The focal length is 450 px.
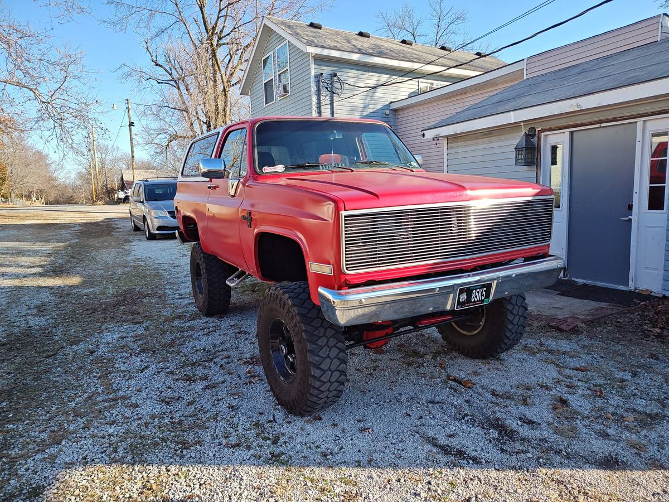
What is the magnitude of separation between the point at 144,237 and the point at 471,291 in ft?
43.9

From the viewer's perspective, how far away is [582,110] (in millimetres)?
6391

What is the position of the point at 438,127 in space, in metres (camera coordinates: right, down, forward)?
(2.08, -2.47, 9.01)

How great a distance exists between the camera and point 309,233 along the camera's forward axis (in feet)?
9.52

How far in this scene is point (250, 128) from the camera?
13.6 feet

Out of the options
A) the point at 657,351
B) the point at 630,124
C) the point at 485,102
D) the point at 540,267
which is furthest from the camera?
the point at 485,102

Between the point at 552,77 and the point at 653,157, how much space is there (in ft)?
11.3

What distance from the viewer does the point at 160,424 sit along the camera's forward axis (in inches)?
124

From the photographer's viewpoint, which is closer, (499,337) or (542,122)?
(499,337)

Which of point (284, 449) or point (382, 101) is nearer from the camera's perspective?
point (284, 449)

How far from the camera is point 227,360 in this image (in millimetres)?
4285

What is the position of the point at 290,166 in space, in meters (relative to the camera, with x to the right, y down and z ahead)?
(-0.39, -0.74, 3.96)

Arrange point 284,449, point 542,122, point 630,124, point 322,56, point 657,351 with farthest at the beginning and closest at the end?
point 322,56 → point 542,122 → point 630,124 → point 657,351 → point 284,449

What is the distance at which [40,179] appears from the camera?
209 feet

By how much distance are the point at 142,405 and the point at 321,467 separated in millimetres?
1595

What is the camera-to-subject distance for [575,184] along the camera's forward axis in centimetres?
694

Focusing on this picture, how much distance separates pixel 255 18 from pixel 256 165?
76.6 ft

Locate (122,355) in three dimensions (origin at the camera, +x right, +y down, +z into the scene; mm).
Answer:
(-2092, 1034, 4461)

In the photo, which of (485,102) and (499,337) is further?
(485,102)

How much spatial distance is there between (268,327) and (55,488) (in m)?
1.58

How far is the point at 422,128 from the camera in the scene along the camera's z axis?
14.1 meters

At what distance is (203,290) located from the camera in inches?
218

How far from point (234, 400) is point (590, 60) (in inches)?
352
